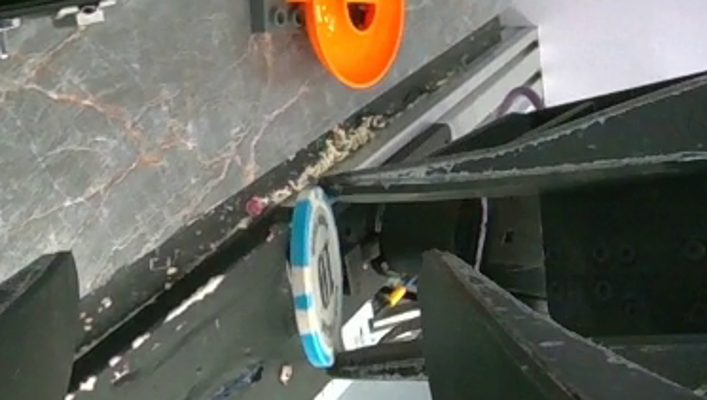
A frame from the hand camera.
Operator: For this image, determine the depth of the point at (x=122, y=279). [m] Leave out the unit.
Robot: 0.364
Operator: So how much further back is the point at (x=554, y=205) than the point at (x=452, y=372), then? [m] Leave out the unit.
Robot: 0.111
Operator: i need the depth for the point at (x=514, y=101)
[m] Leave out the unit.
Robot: 0.729
